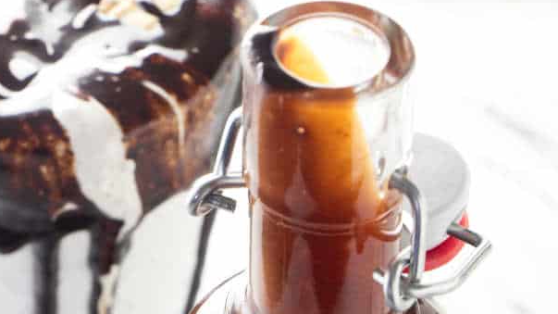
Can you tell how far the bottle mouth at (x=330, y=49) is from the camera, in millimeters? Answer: 422
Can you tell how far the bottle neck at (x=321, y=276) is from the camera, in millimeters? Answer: 437
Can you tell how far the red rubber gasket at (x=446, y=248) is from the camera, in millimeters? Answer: 506
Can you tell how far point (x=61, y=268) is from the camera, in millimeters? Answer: 595
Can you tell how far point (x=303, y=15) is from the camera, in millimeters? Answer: 427
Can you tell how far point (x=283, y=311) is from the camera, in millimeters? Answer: 447
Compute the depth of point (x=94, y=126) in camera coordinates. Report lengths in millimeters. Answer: 562
